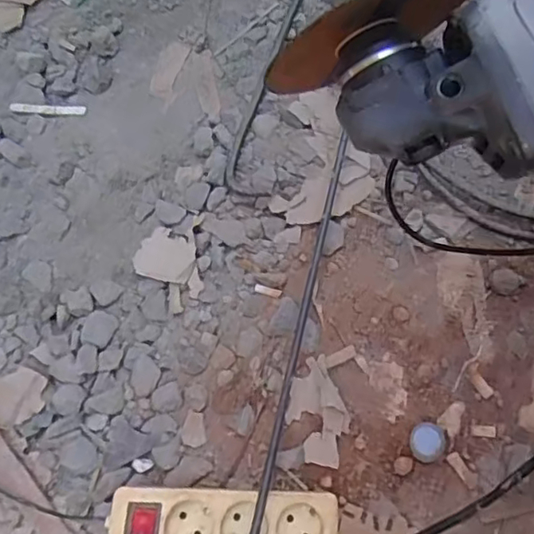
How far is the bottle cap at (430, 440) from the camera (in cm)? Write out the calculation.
Edge pixels: (428, 422), (428, 464)
True span ≈ 3.7 cm
Span in pixels = 464 − 422 = 42 px
Focal length ≈ 580 px
Depth = focal length × true span ÷ span in pixels = 580 × 3.7 ÷ 42 = 51.1 cm
